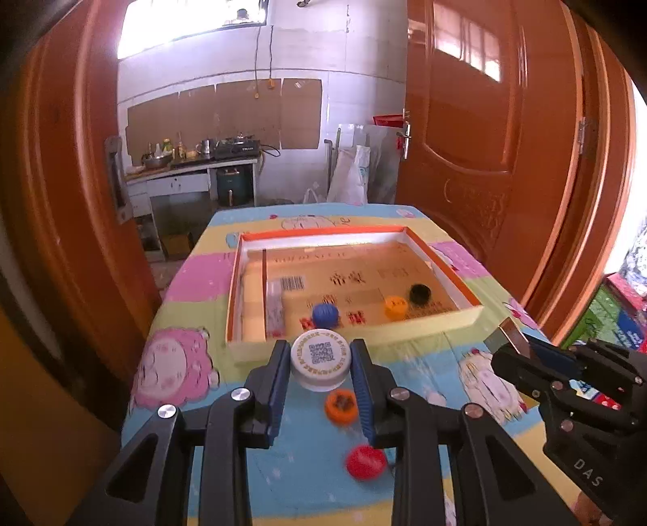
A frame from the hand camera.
Let me know the depth of the surface at 324,115. (Unit: millimetres) No need to be exact.
=> 1770
How much is the distance from the surface at 474,130 to the surface at 371,413? (Unit: millimetres) No need to be exact.
=> 857
Could you figure out which of the surface at 425,146 and the surface at 490,225 is farther away?
=> surface at 425,146
